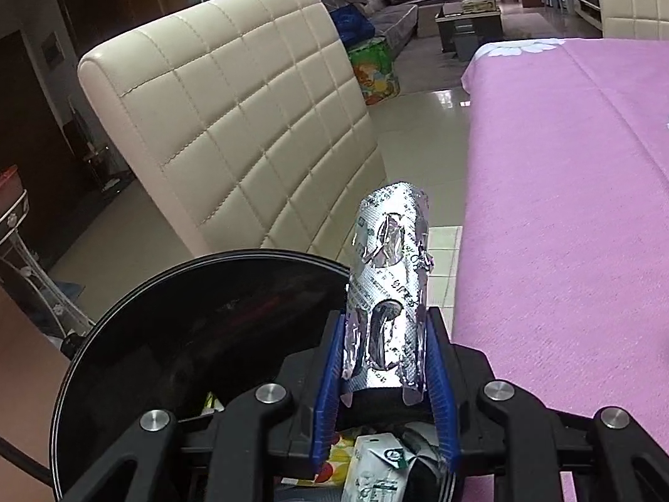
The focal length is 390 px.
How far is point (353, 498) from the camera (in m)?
0.24
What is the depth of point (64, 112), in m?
2.68
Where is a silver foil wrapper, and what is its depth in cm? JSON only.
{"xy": [385, 312], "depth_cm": 10.8}
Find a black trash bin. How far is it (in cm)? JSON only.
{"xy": [214, 324], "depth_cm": 23.8}
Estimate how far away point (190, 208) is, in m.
0.30
